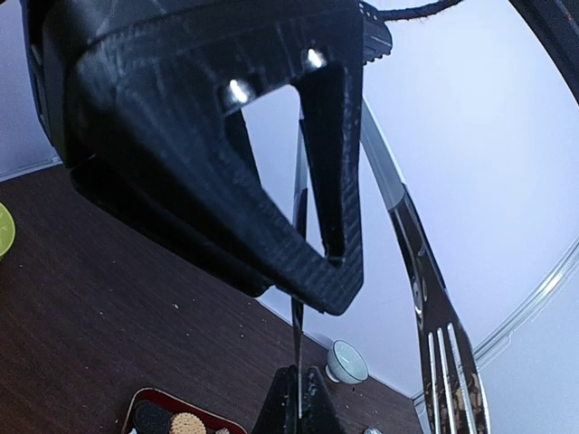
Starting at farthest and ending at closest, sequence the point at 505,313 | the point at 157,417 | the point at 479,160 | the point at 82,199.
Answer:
the point at 505,313
the point at 479,160
the point at 82,199
the point at 157,417

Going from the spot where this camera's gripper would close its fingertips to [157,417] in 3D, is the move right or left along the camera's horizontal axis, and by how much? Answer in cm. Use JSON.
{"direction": "left", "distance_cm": 15.9}

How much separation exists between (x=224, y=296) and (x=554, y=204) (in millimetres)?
876

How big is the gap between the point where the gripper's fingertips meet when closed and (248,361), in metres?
0.454

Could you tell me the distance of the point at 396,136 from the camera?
59.5 centimetres

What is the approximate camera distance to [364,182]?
0.621m

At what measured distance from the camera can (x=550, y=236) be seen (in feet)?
2.164

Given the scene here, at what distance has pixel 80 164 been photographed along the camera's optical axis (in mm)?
72

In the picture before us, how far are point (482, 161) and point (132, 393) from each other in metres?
0.777

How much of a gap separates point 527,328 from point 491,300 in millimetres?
167

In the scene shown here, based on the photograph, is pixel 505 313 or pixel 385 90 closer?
pixel 385 90

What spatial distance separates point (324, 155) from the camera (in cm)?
7.6

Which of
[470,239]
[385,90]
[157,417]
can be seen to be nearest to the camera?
[157,417]

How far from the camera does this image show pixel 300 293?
0.070 m

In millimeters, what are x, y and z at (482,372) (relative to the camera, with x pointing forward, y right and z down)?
(713, 562, 470)

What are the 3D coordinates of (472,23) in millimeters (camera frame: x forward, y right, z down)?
(515, 400, -429)

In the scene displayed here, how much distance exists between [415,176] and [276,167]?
0.295 metres

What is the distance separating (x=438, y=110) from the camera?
1.894 feet

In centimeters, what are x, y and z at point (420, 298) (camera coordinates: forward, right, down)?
(11.1, 5.0, 3.3)

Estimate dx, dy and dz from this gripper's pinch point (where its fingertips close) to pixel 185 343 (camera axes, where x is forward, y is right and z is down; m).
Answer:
(0.332, -0.169, 0.143)

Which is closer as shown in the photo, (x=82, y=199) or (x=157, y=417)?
(x=157, y=417)

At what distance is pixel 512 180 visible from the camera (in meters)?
0.617

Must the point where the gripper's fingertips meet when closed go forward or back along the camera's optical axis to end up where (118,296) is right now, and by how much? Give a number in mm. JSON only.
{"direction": "forward", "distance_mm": 302}

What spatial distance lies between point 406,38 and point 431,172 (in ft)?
0.955

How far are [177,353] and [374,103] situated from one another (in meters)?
0.570

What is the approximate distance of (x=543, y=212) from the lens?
2.100 ft
